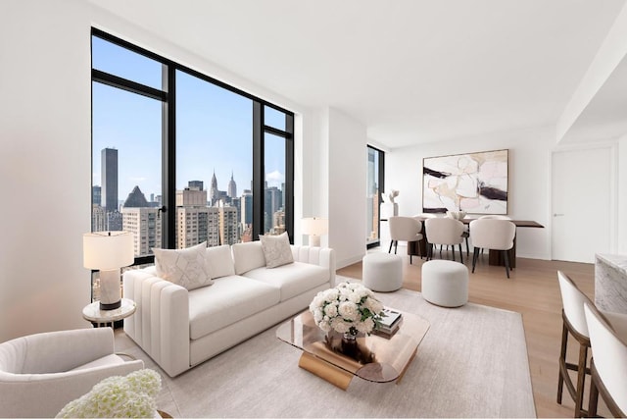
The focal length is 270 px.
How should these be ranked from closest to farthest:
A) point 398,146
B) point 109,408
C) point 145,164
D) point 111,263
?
point 109,408, point 111,263, point 145,164, point 398,146

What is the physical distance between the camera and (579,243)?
5.19 m

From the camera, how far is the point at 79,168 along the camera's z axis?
2213 millimetres

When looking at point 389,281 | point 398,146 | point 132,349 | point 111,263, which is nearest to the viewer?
point 111,263

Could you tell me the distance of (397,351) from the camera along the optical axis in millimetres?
1725

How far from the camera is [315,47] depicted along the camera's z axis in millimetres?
2844

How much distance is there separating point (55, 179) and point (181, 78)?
171 cm

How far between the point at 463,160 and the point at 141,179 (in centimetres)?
631

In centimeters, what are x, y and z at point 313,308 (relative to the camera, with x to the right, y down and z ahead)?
(0, 67, 183)

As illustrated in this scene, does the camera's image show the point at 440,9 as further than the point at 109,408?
Yes

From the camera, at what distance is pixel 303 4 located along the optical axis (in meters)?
2.22

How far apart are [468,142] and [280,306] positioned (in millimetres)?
5899

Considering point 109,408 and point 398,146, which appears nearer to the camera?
point 109,408

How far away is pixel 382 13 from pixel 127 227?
310 cm

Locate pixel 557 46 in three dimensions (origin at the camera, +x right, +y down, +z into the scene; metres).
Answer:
(2.48, -1.65, 2.75)

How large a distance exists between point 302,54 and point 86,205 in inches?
100

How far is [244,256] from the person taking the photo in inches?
119

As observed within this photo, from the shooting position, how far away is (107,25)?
2365 millimetres

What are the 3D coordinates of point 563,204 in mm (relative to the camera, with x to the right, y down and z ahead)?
(4914, -96, 5312)

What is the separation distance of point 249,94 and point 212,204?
1662mm

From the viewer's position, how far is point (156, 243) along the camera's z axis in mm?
2895

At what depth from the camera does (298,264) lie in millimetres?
3270

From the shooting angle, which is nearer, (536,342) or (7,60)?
(7,60)
